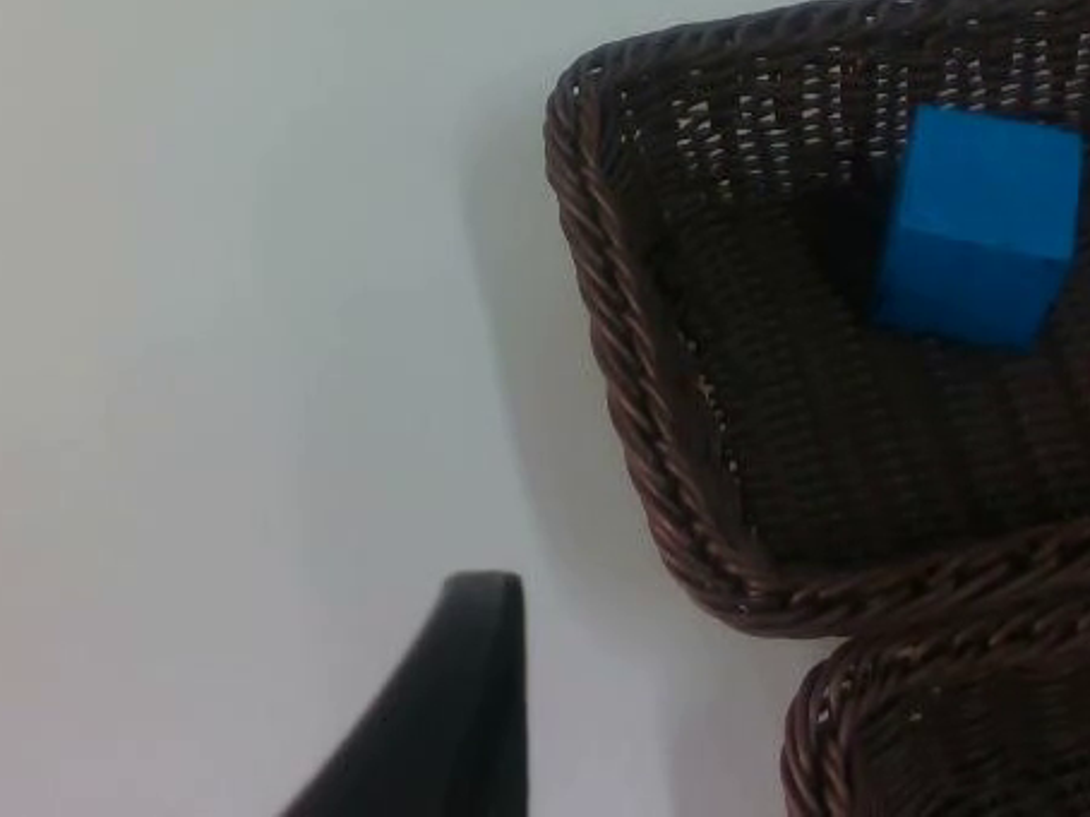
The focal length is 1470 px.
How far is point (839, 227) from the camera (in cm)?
48.6
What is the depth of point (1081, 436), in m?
0.449
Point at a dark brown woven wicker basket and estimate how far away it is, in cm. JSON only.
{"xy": [839, 474], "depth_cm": 44.0}
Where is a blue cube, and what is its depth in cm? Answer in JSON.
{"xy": [983, 217], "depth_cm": 42.5}
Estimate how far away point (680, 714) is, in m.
0.419
